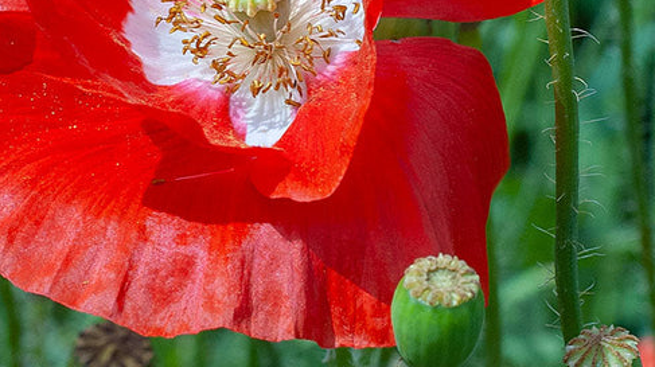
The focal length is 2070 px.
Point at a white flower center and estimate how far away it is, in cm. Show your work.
Position in the image: (256, 35)
Edges: (132, 43), (361, 3)
Apparent size = sqrt((361 - 132)**2 + (43 - 3)**2) = 232 px
Real size ~ 3.0 cm
Distance from the camera = focal length * real size / apparent size = 2070 * 3.0 / 232 = 26.8 cm
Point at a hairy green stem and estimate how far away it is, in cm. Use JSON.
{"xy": [562, 93], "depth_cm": 21.2}
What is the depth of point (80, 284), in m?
0.229
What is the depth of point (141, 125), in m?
0.242
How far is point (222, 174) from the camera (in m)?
0.236
